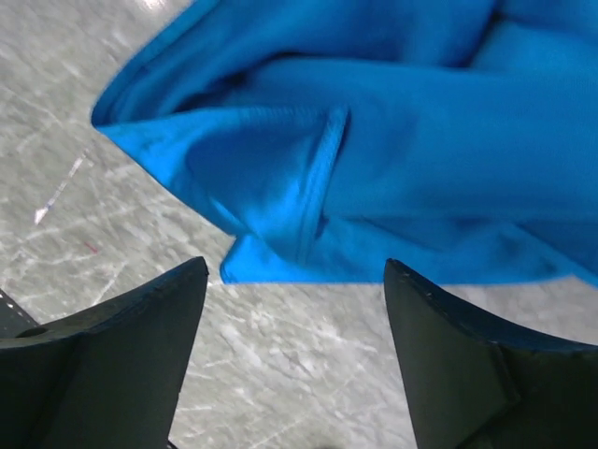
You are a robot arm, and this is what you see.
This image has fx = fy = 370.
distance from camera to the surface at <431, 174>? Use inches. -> 5.4 inches
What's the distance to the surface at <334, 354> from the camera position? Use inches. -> 11.5 inches
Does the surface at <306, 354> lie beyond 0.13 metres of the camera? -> yes
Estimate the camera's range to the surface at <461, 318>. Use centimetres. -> 8.5 centimetres
